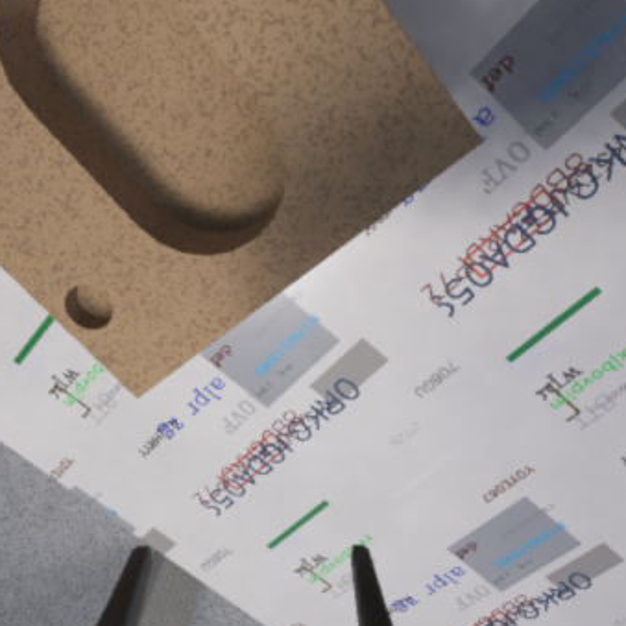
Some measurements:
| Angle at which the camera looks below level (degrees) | 64 |
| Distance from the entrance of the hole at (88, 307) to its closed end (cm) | 0.9 |
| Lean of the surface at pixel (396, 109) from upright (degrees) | 90 |
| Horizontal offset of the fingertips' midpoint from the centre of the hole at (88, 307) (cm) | 7.2 |
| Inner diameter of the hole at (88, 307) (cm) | 1.7 |
